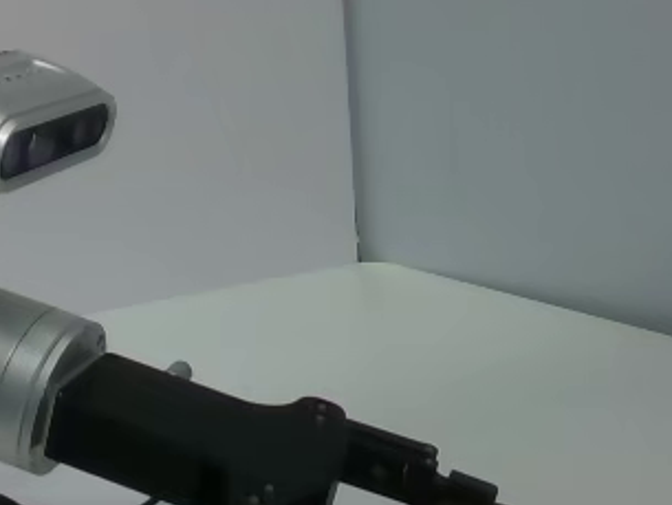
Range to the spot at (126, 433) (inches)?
17.3
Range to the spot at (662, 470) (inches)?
22.2
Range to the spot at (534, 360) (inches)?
28.9
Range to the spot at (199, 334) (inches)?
32.9
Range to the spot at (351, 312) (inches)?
34.1
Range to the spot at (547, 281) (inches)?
33.6
